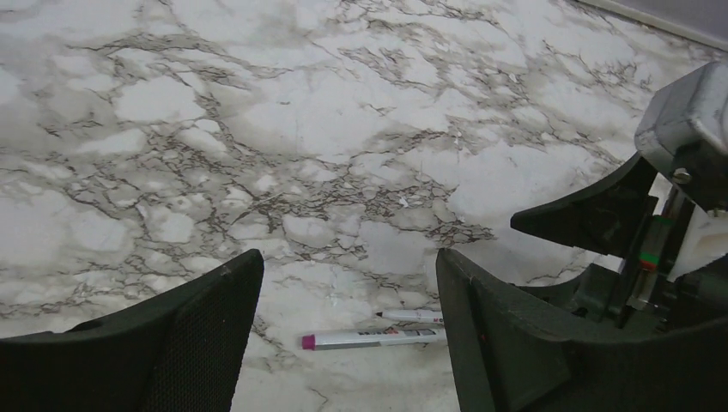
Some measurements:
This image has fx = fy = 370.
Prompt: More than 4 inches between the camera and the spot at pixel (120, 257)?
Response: Yes.

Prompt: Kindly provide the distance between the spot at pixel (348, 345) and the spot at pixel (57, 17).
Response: Approx. 12.4 inches.

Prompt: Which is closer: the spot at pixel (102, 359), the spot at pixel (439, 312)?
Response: The spot at pixel (102, 359).

